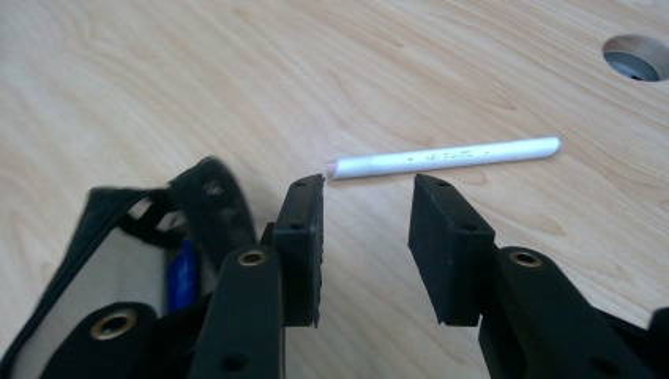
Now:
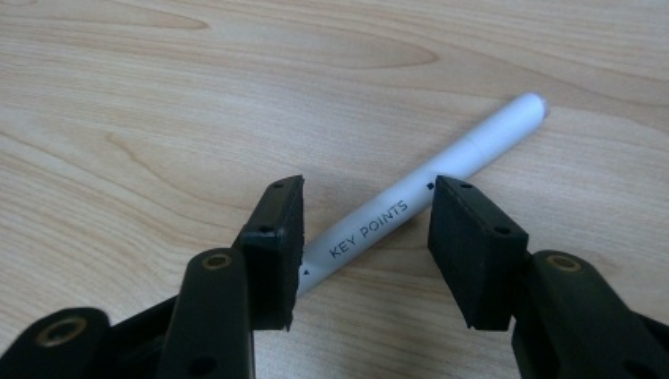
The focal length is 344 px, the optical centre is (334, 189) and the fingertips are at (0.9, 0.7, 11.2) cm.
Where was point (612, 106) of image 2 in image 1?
[597, 166]
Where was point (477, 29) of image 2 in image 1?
[542, 105]
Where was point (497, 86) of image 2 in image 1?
[540, 132]
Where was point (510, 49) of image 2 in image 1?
[555, 120]
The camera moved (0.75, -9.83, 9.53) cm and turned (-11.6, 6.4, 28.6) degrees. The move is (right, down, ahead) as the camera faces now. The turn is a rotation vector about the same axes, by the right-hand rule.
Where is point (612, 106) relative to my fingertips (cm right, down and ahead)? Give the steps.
Same point in image 1: (597, 166)
Lens distortion: small
Corrected for the turn = (597, 166) rotated by (11.6, -6.4, -28.6) degrees = (499, -15)
Disparity in y = -15 - 106 = -121 px
Pixels from centre = -15 - 189 = -204 px
Depth = (focal length * move down - pixels from centre * move ahead) / disparity = (344 * (-9.83) - (-204) * 9.53) / (-121) = (-3381.52 - (-1944.12)) / (-121) = -1437.4 / (-121) = 11.9 cm
Right of the camera: about 9.8 cm
Down from the camera: about -2.9 cm
From the fingertips = (right, down, depth) - fingertips = (9.8, -2.9, 11.9) - (0.9, 0.7, 11.2) = (8.9, -3.6, 0.7) cm
Between the fingers? no
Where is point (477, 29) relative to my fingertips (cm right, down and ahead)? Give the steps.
Same point in image 1: (542, 105)
Lens distortion: small
Corrected for the turn = (542, 105) rotated by (11.6, -6.4, -28.6) degrees = (427, -52)
Disparity in y = -52 - 29 = -81 px
Pixels from centre = -52 - 189 = -241 px
Depth = (focal length * move down - pixels from centre * move ahead) / disparity = (344 * (-9.83) - (-241) * 9.53) / (-81) = (-3381.52 - (-2296.73)) / (-81) = -1084.79 / (-81) = 13.4 cm
Right of the camera = (x - centre x) * depth / focal length = (477 - 334) * 13.4 / 344 = 5.6 cm
Down from the camera = (y - centre y) * depth / focal length = (29 - 189) * 13.4 / 344 = -6.2 cm
From the fingertips = (right, down, depth) - fingertips = (5.6, -6.2, 13.4) - (0.9, 0.7, 11.2) = (4.7, -6.9, 2.2) cm
Between the fingers? no
